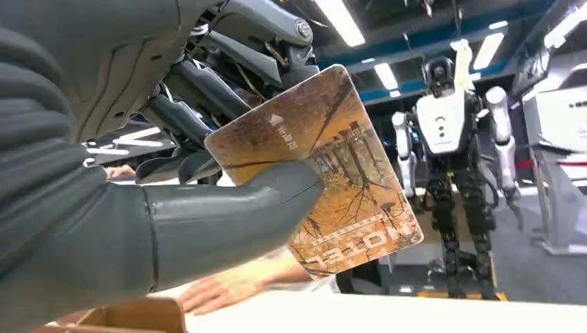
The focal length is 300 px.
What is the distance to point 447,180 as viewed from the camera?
1954 millimetres

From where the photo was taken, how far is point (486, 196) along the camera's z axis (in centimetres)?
184.9

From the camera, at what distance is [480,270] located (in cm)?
196.4

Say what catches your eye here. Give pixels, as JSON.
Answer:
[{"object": "card", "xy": [325, 170]}]

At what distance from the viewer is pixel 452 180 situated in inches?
76.76

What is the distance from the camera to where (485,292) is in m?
1.98

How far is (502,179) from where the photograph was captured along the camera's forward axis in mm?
1751

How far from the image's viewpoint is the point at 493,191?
1844 mm
